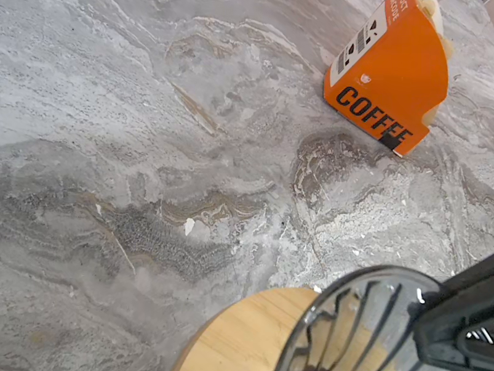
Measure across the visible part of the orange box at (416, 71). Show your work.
Real span ≈ 9.8 cm
Opposite edges: (362, 28), (447, 96)
Span in the image = √((447 − 362)² + (96 − 28)²) = 109 px
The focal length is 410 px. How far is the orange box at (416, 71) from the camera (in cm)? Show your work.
Depth = focal length × real span ÷ span in the image = 410 × 9.8 ÷ 109 = 36.9 cm
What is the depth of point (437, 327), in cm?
14.4
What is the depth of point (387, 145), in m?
0.446
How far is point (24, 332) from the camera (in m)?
0.232
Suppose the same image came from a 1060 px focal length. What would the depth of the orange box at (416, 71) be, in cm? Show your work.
Depth = focal length × real span ÷ span in the image = 1060 × 9.8 ÷ 109 = 95.3 cm
